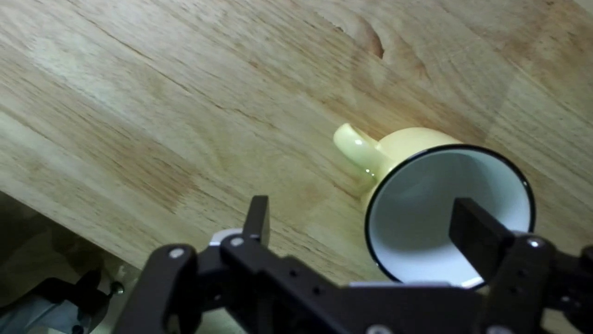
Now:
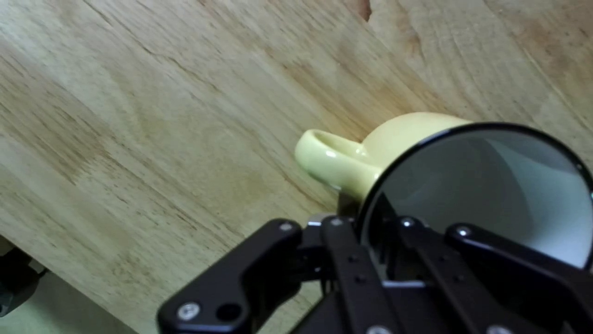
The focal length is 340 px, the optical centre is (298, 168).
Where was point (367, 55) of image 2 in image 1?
[385, 83]
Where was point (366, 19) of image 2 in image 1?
[380, 57]
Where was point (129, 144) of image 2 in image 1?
[212, 177]
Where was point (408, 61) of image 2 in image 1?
[417, 82]
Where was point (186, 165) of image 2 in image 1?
[256, 187]
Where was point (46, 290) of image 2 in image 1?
[116, 310]
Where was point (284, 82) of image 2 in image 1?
[324, 113]
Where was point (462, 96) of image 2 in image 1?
[464, 102]
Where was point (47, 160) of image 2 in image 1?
[152, 198]
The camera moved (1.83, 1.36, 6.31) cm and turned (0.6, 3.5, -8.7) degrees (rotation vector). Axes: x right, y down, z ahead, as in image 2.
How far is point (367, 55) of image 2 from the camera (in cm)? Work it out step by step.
Match in image 1: (385, 83)
Lens distortion: small
With the camera's turn undone = (385, 83) rotated by (-0.6, -3.5, 8.7) degrees = (374, 100)
Parallax in y = 100 - 55 = 45 px
Pixels from centre = 100 - 168 = -68 px
Depth = (focal length * move down - pixels from centre * move ahead) / parallax = (340 * 1.36 - (-68) * 6.31) / 45 = (462.4 - (-429.08)) / 45 = 891.48 / 45 = 19.8 cm
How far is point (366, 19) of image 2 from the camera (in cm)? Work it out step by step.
Match in image 1: (380, 57)
Lens distortion: small
With the camera's turn undone = (380, 57) rotated by (-0.6, -3.5, 8.7) degrees = (373, 74)
Parallax in y = 74 - 19 = 55 px
Pixels from centre = 74 - 168 = -94 px
Depth = (focal length * move down - pixels from centre * move ahead) / parallax = (340 * 1.36 - (-94) * 6.31) / 55 = (462.4 - (-593.14)) / 55 = 1055.54 / 55 = 19.2 cm
